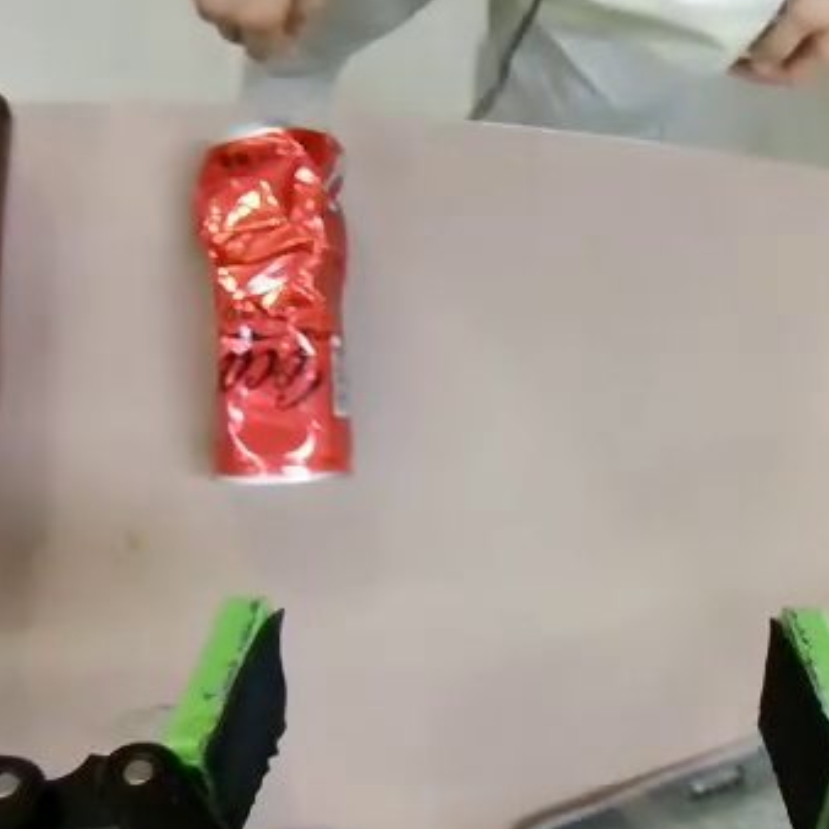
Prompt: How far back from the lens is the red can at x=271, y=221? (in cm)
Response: 30.4

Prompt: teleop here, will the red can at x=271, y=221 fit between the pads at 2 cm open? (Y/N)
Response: N

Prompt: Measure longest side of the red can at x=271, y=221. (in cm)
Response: 12.7

